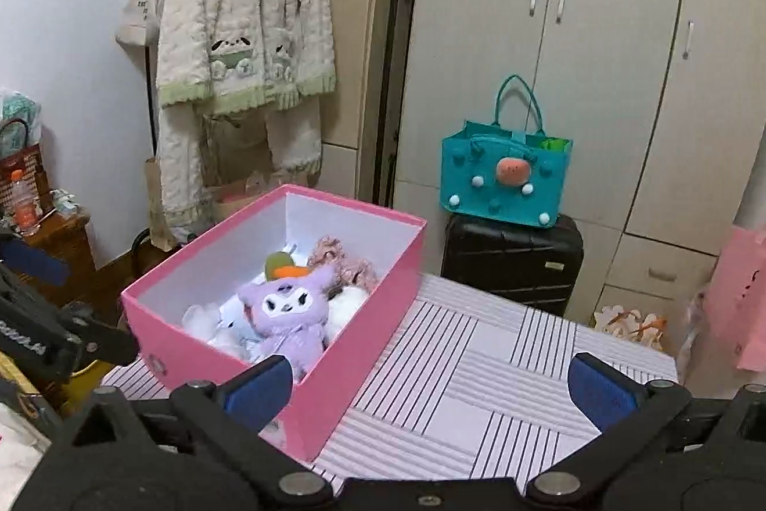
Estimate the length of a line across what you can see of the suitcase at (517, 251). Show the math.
True size ~ 34.3 cm
Opposite edges: (447, 228), (579, 271)
Size in the image = sqrt((579 - 447)**2 + (271 - 228)**2) = 139 px
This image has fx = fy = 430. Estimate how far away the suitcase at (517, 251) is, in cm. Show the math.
Depth = focal length * true size / size in the image = 430 * 34.3 / 139 = 106.1 cm
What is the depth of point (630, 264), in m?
1.200
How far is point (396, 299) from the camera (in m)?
0.452
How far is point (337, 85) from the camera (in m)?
1.263
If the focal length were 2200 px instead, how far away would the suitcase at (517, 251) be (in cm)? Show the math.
Depth = focal length * true size / size in the image = 2200 * 34.3 / 139 = 542.9 cm
